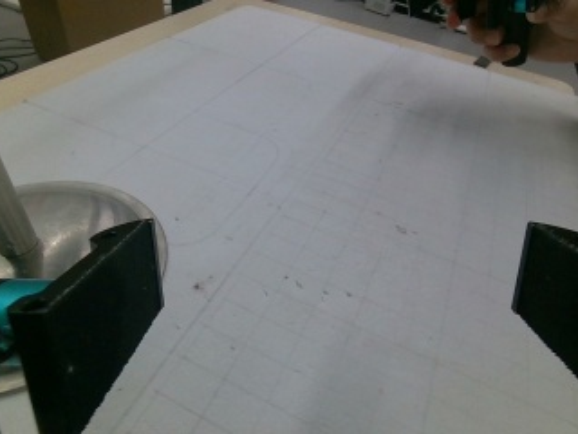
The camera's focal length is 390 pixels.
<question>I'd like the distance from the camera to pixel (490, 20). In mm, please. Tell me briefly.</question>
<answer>354mm from the camera.</answer>
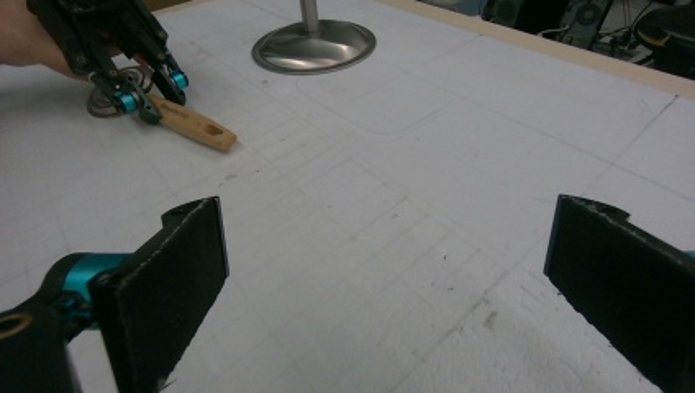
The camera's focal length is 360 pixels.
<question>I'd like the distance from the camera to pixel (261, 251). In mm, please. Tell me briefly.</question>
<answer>220mm from the camera.</answer>
